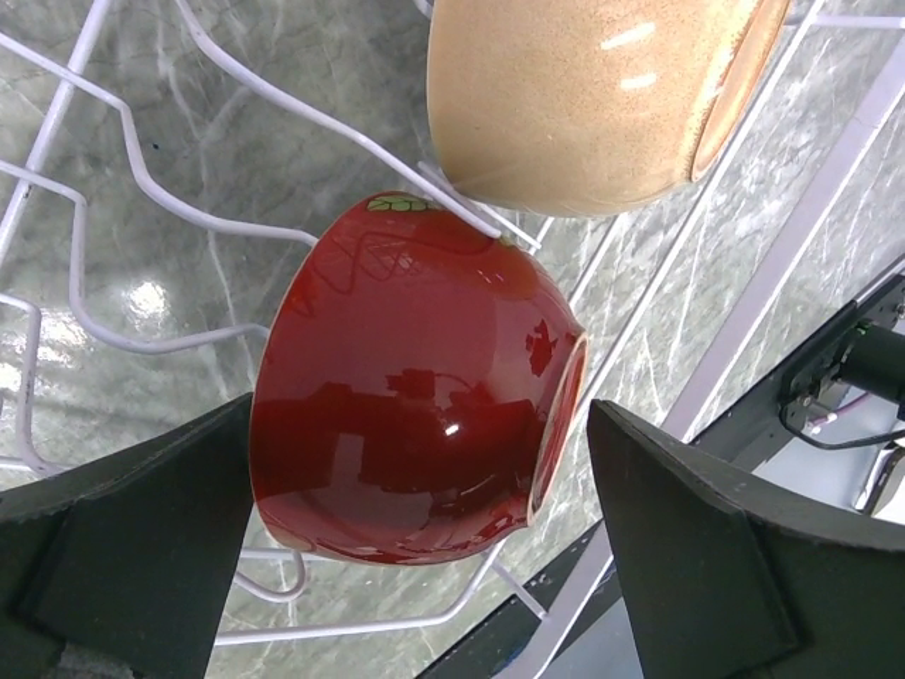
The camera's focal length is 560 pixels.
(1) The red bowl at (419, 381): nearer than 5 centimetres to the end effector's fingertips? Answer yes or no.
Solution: Yes
